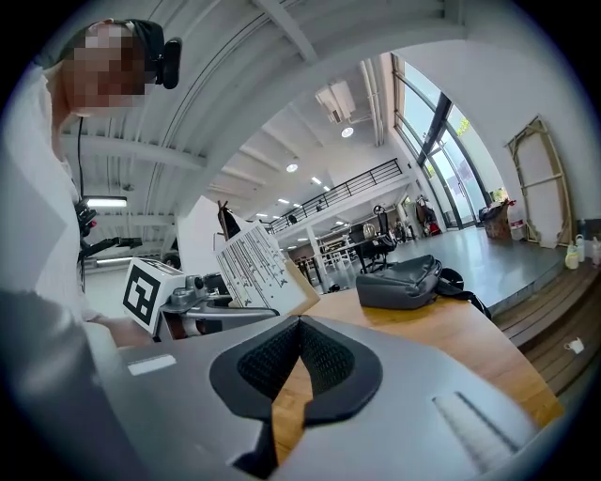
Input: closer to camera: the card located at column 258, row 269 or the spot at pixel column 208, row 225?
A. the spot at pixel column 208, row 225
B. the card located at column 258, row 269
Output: B
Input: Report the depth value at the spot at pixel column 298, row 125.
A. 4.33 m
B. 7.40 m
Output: A
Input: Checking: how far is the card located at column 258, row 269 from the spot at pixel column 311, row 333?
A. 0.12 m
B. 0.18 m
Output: A
